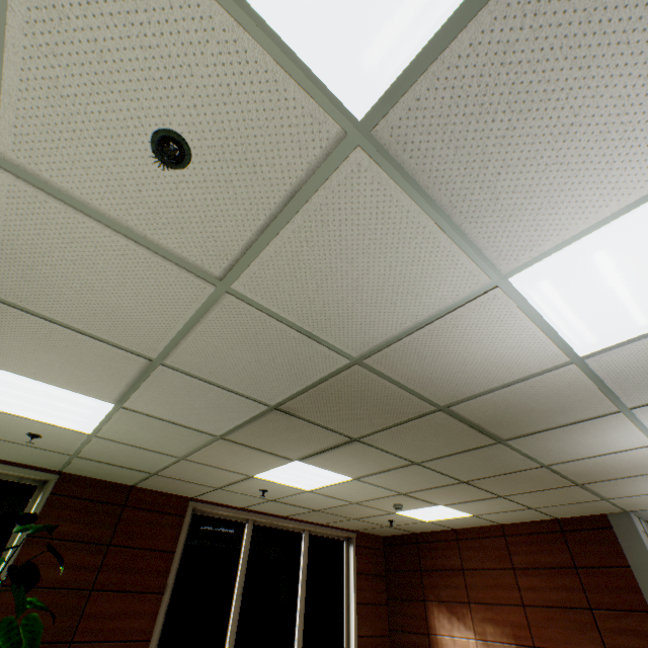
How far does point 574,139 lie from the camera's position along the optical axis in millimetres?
1113

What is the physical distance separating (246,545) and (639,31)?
7.43m

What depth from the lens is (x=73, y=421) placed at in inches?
127

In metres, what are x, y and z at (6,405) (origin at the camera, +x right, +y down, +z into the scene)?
(-2.94, 0.76, 3.01)

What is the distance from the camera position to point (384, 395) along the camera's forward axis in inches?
101

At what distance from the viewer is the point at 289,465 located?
4.02 metres

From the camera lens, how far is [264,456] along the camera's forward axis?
149 inches

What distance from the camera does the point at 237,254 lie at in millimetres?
1554

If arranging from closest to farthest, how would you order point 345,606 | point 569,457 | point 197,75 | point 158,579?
point 197,75 < point 569,457 < point 158,579 < point 345,606

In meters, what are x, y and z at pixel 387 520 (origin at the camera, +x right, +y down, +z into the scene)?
(1.27, 3.96, 6.52)

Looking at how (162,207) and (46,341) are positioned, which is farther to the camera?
(46,341)

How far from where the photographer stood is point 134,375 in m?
2.48

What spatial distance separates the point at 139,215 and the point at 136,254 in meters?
0.24

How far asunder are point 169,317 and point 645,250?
242cm

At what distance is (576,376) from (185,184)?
2.64 m

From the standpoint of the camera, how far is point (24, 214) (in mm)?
1433

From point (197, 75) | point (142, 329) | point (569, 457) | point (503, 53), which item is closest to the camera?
point (503, 53)

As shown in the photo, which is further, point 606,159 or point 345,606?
point 345,606

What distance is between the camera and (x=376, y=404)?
105 inches

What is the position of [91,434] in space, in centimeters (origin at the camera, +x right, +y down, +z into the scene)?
(-254, 121, 354)

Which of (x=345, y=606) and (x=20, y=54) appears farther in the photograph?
(x=345, y=606)

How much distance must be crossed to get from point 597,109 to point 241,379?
234 cm

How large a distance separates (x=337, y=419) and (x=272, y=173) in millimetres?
2247
